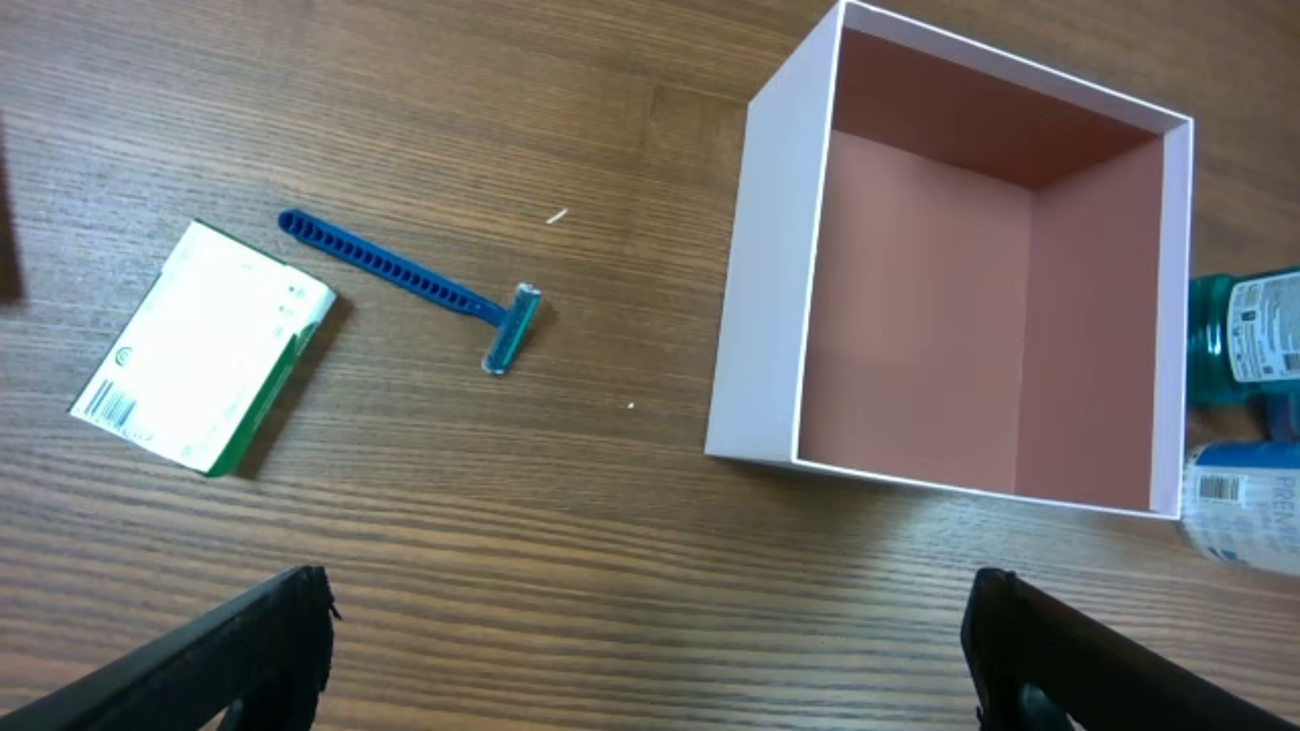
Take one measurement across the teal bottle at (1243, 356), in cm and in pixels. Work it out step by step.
True span ≈ 7.0 cm
Edges: (1243, 277), (1243, 401)
Span in the image = 401 - 277 = 124 px
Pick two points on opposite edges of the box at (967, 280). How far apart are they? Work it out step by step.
True span ≈ 21.7 cm
Edges: (940, 489), (997, 52)
Span in the image = √((997 - 940)² + (489 - 52)²) = 441 px
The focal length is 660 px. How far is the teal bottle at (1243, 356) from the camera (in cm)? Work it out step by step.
Depth = focal length · true span / span in the image = 660 · 7.0 / 124 = 37.3 cm
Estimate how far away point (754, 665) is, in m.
0.321
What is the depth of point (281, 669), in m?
0.083
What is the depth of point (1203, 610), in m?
0.397
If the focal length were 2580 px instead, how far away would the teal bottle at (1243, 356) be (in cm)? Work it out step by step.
Depth = focal length · true span / span in the image = 2580 · 7.0 / 124 = 145.6 cm
